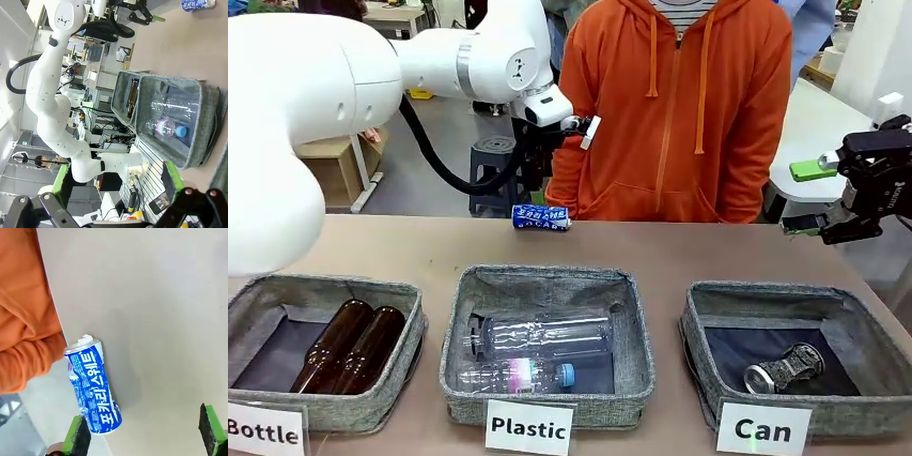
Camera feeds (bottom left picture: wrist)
How big is the blue can near (93,393) along its longest side? -> Approximately 0.132 metres.
depth of the blue can near (93,393) -> The depth is 0.258 metres.
